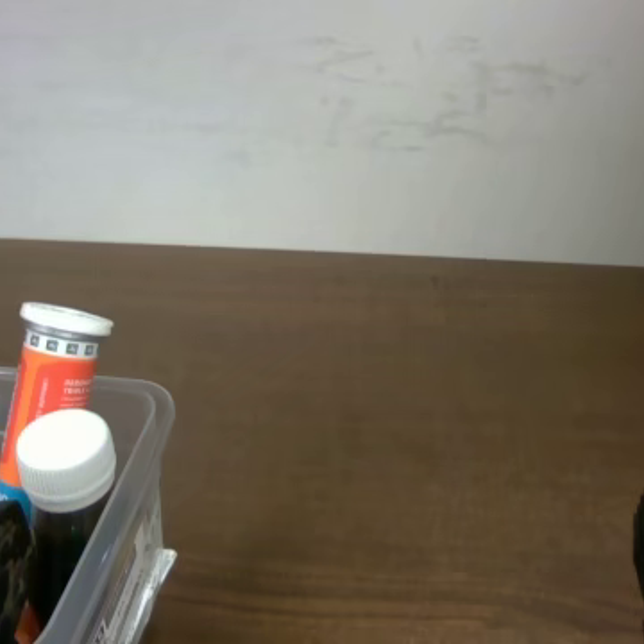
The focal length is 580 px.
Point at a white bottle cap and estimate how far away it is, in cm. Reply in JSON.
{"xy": [67, 453], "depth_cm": 18.8}
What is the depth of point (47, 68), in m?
0.546
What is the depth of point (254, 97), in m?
0.554
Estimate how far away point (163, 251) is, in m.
0.618
